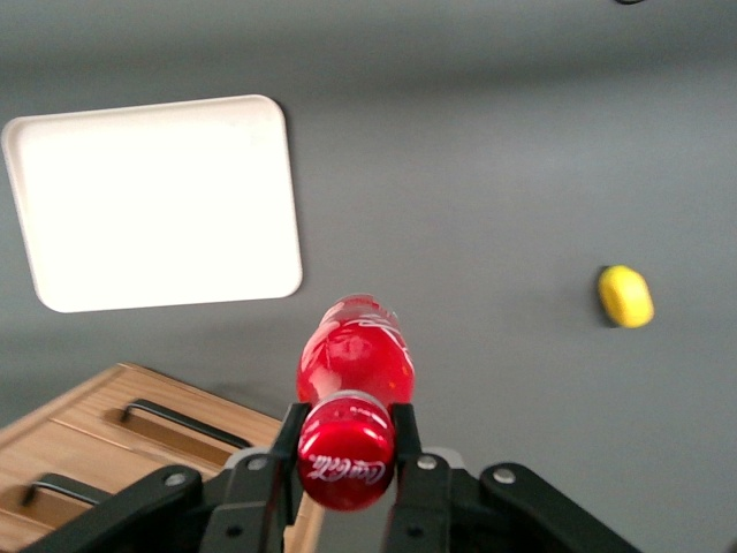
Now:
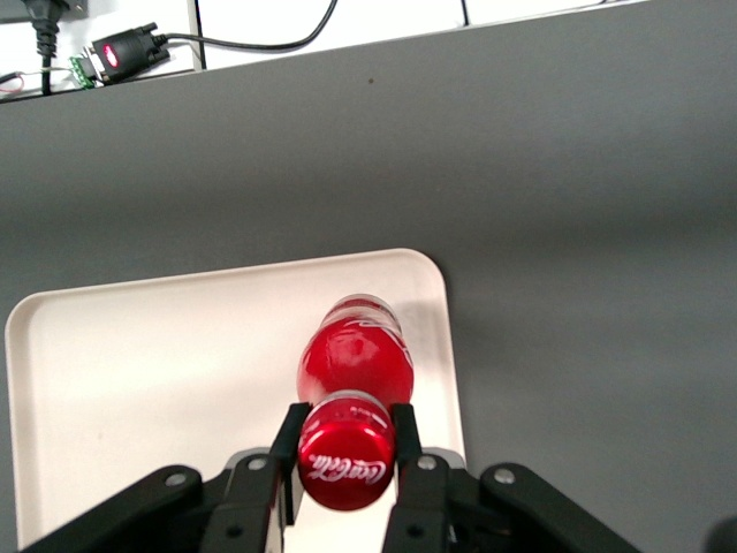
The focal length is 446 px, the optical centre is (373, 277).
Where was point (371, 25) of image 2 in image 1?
out of view
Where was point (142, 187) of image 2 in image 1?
[86, 48]
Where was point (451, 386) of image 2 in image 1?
[290, 186]
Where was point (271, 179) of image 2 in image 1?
[174, 46]
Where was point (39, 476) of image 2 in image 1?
[42, 237]
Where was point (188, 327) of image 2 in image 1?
[126, 146]
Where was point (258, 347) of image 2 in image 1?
[171, 159]
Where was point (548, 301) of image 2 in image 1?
[350, 134]
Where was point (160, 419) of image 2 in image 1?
[113, 204]
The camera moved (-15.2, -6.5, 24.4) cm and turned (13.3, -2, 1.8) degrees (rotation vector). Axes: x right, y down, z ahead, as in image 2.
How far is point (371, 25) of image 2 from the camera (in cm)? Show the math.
Same point in image 1: out of view, so can't triangulate
Estimated depth ≈ 43.1 cm
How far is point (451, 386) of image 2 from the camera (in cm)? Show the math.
Same point in image 1: (290, 186)
Lens distortion: small
Without the rotation = (290, 186) rotated by (-13.3, 2, -1.8) degrees = (306, 293)
Parallax in x = 306 − 451 = -145 px
Pixels from centre = 306 − 373 = -67 px
Depth = (focal length × move right − pixels from centre × move ahead) / parallax = (446 × (-15.2) − (-67) × 24.4) / (-145) = (-6779.2 − (-1634.8)) / (-145) = -5144.4 / (-145) = 35.5 cm
